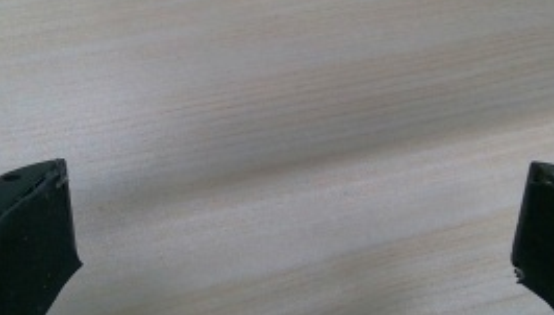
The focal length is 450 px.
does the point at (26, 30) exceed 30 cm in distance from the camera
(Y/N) N
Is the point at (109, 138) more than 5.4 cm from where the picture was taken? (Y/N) Y
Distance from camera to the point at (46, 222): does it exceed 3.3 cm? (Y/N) Y
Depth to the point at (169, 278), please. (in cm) The camera is separated from the point at (169, 278) by 12.1 cm.
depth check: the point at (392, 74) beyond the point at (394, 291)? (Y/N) Y
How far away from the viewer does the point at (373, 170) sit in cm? Measured from the camera, the point at (373, 170) is 14.1 cm away.
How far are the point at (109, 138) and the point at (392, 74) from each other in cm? The point at (392, 74) lies at a distance from the point at (109, 138) of about 9.5 cm.
